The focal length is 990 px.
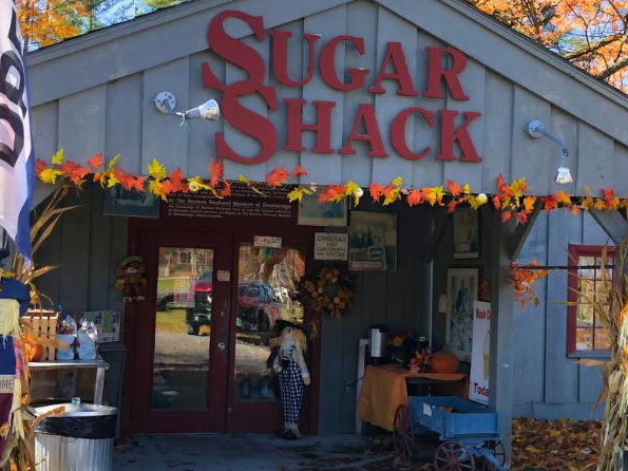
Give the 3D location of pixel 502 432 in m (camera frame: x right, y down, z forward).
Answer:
(1.78, 1.85, 9.36)

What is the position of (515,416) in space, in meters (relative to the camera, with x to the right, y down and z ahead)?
(2.43, 2.18, 11.96)

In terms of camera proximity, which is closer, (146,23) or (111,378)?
(146,23)

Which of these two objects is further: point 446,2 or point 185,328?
point 185,328

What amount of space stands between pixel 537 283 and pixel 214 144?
20.1 ft

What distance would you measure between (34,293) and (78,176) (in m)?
0.94

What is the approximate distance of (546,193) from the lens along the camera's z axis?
813cm

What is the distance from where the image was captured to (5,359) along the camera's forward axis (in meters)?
6.31

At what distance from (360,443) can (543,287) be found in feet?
10.0

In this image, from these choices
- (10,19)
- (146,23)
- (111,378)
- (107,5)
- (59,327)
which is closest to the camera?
(10,19)

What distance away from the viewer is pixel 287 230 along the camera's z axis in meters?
11.3

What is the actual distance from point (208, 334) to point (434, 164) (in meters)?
4.24

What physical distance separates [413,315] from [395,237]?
0.94 metres

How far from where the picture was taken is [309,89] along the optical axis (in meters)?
7.57

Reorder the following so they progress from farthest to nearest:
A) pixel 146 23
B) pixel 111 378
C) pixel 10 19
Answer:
pixel 111 378, pixel 146 23, pixel 10 19

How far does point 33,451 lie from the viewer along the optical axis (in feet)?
21.2

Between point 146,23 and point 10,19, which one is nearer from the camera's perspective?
point 10,19

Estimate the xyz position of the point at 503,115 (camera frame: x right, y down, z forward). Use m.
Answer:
(1.55, -0.98, 8.03)

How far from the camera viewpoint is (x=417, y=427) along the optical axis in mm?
9666

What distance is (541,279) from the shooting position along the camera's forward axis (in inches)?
482

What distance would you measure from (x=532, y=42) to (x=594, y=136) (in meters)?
0.96

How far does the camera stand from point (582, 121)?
815 cm

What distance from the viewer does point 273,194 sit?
35.3 feet
